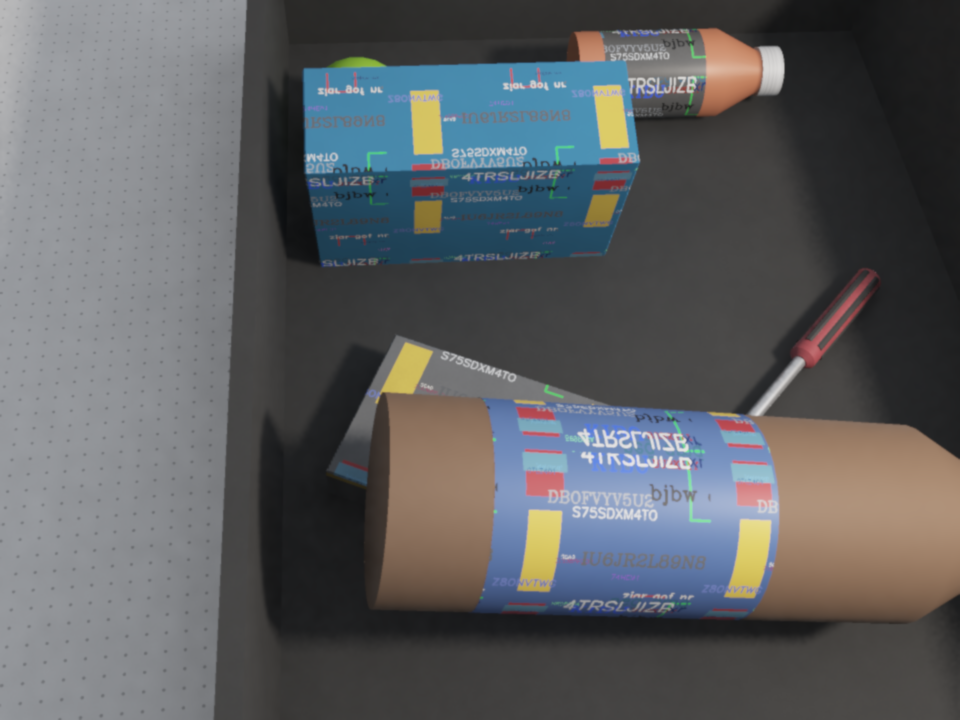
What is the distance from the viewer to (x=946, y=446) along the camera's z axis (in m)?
0.592

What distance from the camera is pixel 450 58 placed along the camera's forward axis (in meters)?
0.743

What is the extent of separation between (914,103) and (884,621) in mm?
349

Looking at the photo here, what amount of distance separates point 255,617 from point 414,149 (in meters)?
0.240

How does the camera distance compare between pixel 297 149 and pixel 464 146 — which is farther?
pixel 297 149

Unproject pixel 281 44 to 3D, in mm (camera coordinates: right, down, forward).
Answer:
(-119, -190, 681)

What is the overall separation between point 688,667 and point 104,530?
285 millimetres

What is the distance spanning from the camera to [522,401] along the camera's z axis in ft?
1.534

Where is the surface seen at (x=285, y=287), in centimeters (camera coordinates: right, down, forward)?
(-10.8, -4.0, 63.0)

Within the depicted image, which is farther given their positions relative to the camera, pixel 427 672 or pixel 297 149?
pixel 297 149

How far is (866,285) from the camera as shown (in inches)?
24.86

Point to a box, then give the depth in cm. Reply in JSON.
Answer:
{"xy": [467, 160], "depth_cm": 55.1}

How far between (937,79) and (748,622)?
0.343 m

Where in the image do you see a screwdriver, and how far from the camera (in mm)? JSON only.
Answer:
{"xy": [823, 333], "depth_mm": 611}

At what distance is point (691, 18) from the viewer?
75.4 centimetres

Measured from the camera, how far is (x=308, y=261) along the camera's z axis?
64.4 cm

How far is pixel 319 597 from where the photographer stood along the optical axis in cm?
53.2

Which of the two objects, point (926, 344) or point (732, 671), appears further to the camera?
point (926, 344)

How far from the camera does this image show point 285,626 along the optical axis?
0.523m
